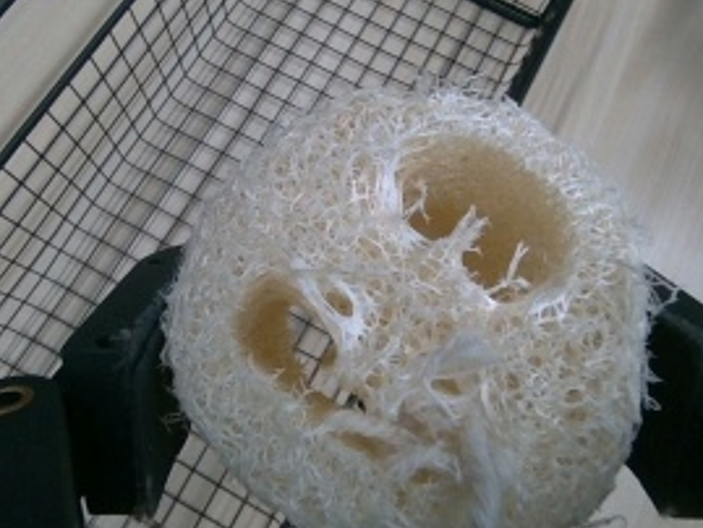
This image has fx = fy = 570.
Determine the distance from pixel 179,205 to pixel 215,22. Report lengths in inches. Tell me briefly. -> 4.1in or so.
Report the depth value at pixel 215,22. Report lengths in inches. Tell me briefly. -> Roughly 11.5in.
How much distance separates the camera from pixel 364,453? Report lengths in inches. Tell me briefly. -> 2.5in or so.
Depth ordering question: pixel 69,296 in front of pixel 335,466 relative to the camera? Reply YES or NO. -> NO.
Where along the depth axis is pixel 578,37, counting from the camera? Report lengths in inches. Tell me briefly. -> It's 12.1in away.
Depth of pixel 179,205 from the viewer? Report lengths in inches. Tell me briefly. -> Somewhere near 10.5in.
